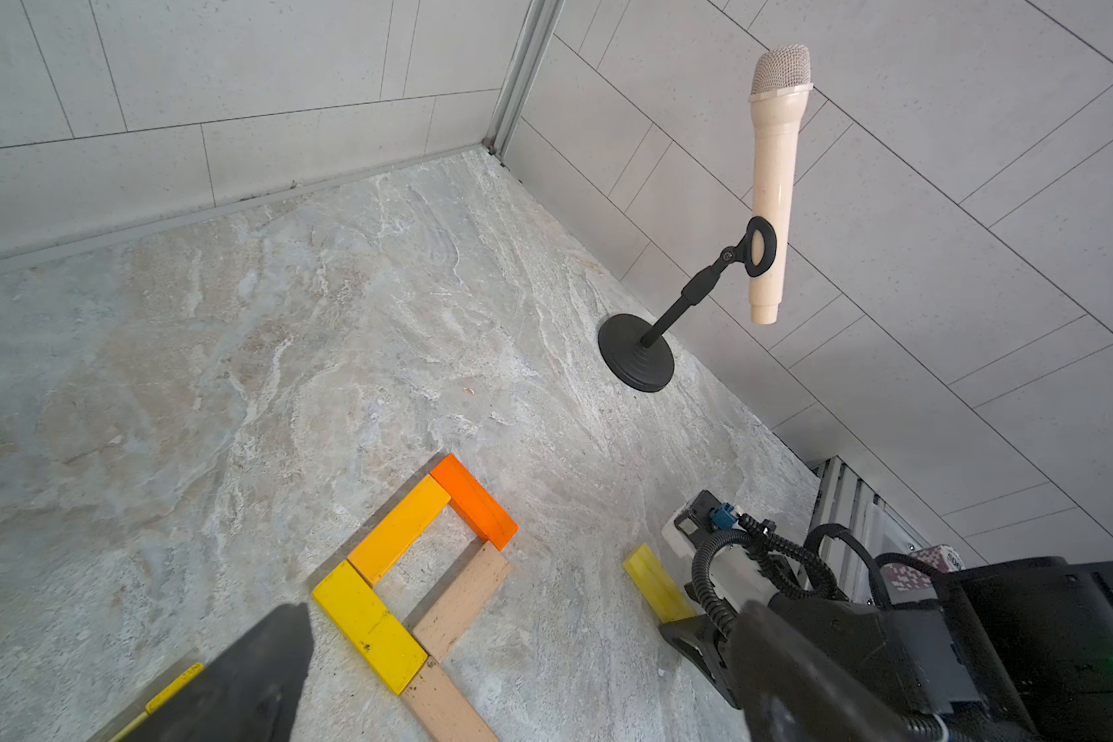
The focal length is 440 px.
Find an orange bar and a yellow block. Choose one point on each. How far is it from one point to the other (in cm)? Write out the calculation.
Orange bar: at (474, 504), depth ≈ 39.0 cm
Yellow block: at (347, 597), depth ≈ 31.5 cm
Offset across the image ≈ 9.2 cm
Depth offset = 39.0 - 31.5 = 7.5 cm
Straight-line distance = sqrt(offset across the image^2 + depth offset^2) = sqrt(9.2^2 + 7.5^2) = 11.9 cm
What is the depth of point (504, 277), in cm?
57.9
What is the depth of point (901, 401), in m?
0.578
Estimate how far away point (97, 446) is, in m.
0.313
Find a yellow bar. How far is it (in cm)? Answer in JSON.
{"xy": [655, 583], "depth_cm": 42.3}
